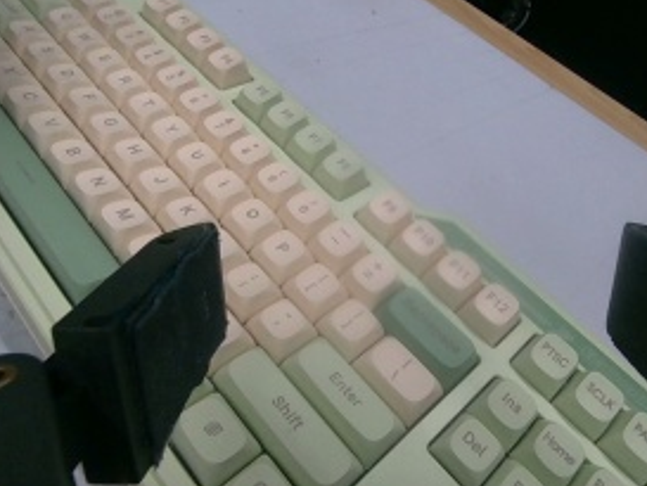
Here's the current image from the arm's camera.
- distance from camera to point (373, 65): 35.9 cm
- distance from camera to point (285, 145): 23.0 cm
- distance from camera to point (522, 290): 19.9 cm
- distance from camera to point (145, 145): 21.2 cm
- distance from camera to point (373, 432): 15.1 cm
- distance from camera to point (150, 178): 20.1 cm
